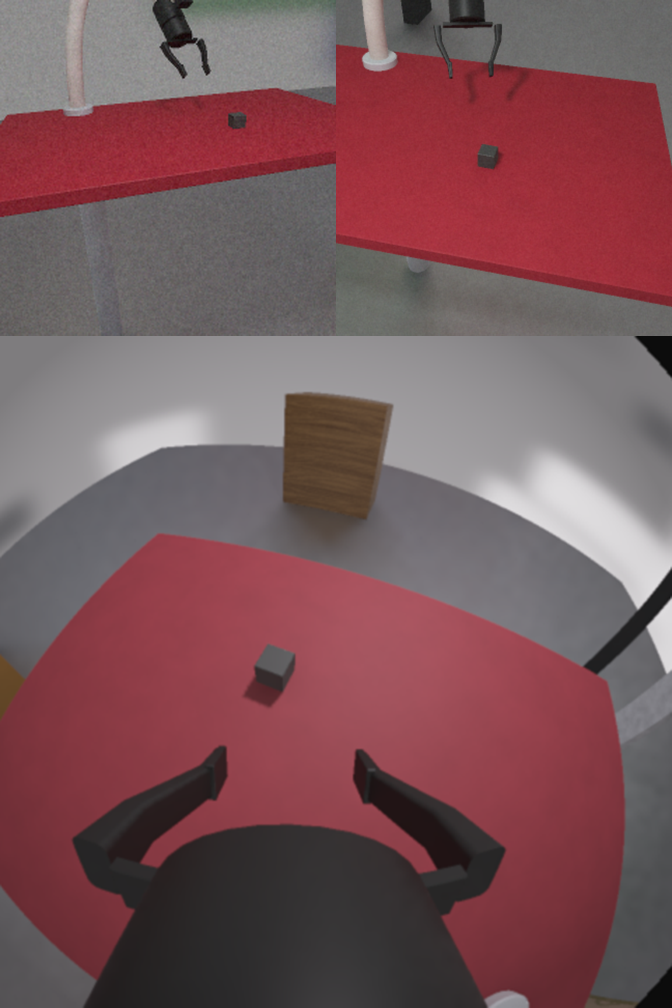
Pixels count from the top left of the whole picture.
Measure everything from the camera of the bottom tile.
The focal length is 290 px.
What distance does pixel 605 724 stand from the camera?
1.199 ft

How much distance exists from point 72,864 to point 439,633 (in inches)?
21.22

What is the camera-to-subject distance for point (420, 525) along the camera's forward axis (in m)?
2.52

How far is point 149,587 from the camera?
0.38 meters

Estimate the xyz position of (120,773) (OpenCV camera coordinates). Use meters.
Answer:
(-0.219, 0.107, 0.233)

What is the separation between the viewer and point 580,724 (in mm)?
356

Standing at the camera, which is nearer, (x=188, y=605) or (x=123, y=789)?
(x=123, y=789)

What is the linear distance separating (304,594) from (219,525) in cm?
222.7

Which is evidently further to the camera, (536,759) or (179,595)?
(179,595)

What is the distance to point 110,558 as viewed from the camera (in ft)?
5.82

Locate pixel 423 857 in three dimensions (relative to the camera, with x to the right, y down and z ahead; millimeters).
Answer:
(90, 179, 240)

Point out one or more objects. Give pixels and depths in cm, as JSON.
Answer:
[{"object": "block", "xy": [274, 666], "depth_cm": 29.3}]

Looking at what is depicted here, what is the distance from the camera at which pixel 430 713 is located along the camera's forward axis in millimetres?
329

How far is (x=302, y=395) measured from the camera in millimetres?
1552

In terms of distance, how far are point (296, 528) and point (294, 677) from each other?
2.20 metres

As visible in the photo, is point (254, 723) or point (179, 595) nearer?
point (254, 723)

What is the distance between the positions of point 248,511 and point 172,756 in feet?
8.52

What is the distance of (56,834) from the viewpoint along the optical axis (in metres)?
0.17
